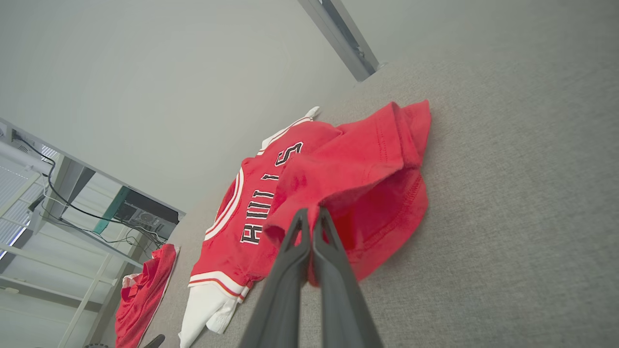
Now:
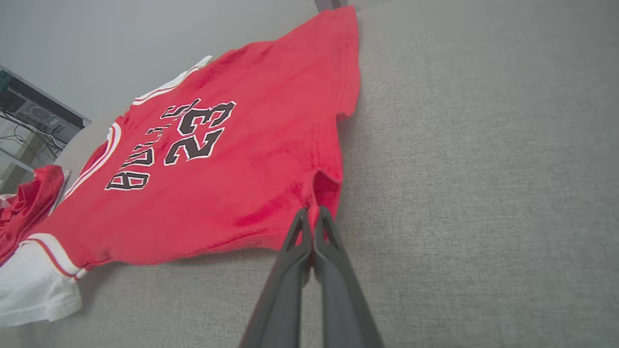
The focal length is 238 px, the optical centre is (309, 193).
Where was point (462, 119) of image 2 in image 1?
[506, 96]
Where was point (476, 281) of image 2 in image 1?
[579, 218]
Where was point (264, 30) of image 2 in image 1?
[308, 105]
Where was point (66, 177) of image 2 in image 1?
[177, 252]
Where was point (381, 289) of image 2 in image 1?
[482, 254]
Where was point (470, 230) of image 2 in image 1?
[553, 177]
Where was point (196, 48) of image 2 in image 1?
[257, 134]
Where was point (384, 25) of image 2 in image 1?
[409, 60]
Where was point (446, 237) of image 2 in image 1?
[531, 191]
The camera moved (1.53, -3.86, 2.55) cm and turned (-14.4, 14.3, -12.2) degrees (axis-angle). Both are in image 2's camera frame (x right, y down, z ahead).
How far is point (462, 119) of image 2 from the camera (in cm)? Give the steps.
In image 1: (506, 96)
Lens distortion: small
With the camera's turn undone = (506, 96) rotated by (14.4, -14.3, 12.2) degrees = (457, 80)
Disparity in y = 80 - 119 = -39 px
Pixels from centre = 80 - 193 = -113 px
Depth = (focal length * move down - pixels from centre * move ahead) / disparity = (238 * (-3.86) - (-113) * 2.55) / (-39) = (-918.68 - (-288.15)) / (-39) = -630.53 / (-39) = 16.2 cm
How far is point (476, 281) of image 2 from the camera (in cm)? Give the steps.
In image 1: (579, 218)
Lens distortion: too large to triangulate
Depth by eye ≈ 11.6 cm
